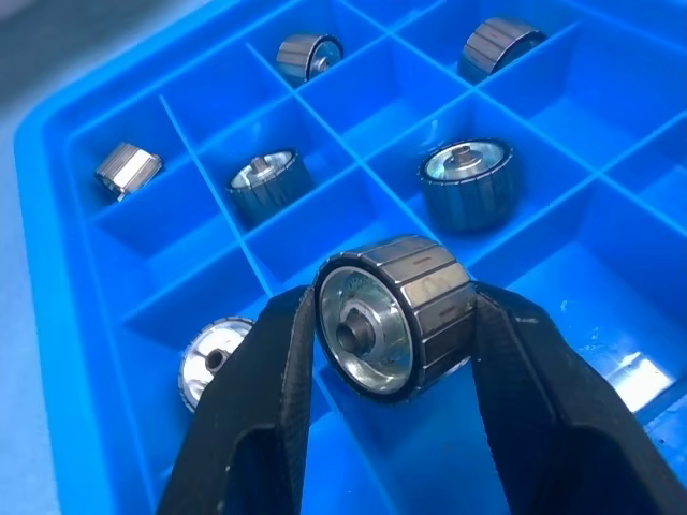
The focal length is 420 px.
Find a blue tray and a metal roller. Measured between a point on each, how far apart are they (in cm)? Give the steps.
Blue tray: pixel (132, 274), depth ≈ 17.0 cm
Metal roller: pixel (394, 299), depth ≈ 9.0 cm
Gap across the image ≈ 9.7 cm
Depth gap = 17.0 - 9.0 = 8.0 cm
Straight-line distance = sqrt(gap across the image^2 + depth gap^2) = sqrt(9.7^2 + 8.0^2) = 12.6 cm
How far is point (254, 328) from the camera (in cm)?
8.2
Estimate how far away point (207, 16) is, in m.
0.20
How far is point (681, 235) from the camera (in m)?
0.11
